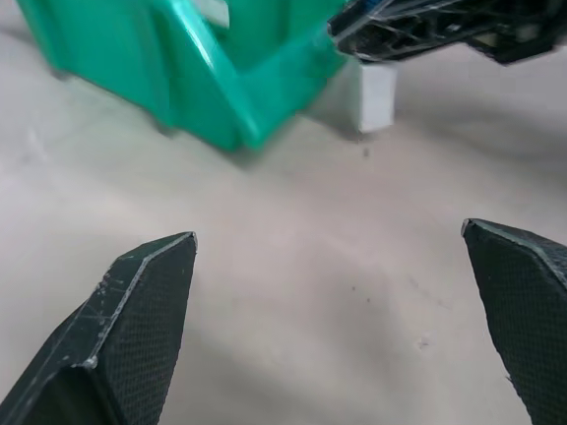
Roughly how far is the spot at (290, 354) from the small white coupler at pixel (376, 95) in the actual scene?
approx 127 millimetres
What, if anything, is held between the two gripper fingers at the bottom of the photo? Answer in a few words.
Nothing, they are empty.
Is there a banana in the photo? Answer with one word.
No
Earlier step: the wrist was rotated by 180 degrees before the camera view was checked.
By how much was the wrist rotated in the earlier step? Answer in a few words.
180 degrees
From the camera's point of view, is the spot at (349, 53) more than 400 millimetres away? (Y/N)
N
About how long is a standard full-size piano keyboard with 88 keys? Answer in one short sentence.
A standard 88-key piano keyboard is about 1.2 metres long.
Which is the more distant of the spot at (290, 337) and the small white coupler at pixel (376, 95)?
Looks like the small white coupler at pixel (376, 95).
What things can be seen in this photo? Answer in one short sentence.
A green plastic bin, a small white block-like object, a blurry black object and two dark gripper fingers are in view over a pale surface.
